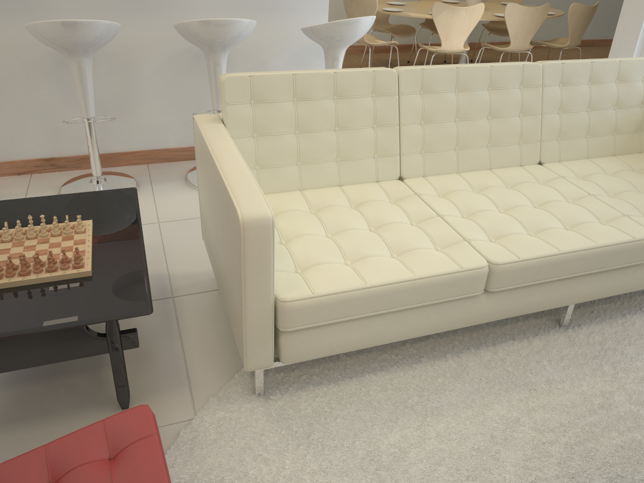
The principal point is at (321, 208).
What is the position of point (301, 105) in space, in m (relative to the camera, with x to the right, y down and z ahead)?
(-0.09, -0.43, 2.35)

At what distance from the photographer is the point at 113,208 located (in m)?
2.25

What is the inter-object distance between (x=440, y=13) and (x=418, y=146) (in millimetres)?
2919

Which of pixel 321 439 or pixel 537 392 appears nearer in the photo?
pixel 321 439

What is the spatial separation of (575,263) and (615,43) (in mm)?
3574

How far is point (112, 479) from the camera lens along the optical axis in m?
1.21

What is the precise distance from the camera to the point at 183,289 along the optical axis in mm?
2487

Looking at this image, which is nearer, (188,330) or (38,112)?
(188,330)

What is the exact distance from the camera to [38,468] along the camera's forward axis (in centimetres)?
127

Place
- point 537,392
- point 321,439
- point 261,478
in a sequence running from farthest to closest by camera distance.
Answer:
point 537,392
point 321,439
point 261,478

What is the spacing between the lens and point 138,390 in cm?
195

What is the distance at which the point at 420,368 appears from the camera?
2.10 meters

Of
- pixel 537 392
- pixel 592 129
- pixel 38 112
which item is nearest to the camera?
pixel 537 392

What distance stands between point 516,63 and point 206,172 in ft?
5.17

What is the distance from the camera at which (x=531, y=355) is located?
2.18 meters

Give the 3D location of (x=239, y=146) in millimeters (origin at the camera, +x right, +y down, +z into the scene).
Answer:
(-337, -256, 2287)

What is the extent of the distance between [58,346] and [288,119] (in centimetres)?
122

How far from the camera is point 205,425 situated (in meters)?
1.82

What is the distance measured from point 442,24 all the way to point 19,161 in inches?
144

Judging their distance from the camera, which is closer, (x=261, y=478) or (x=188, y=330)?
(x=261, y=478)

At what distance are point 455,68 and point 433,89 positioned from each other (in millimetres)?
145

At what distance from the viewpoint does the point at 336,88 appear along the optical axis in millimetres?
2386

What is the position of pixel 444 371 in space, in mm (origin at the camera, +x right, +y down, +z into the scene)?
(462, 612, 2094)
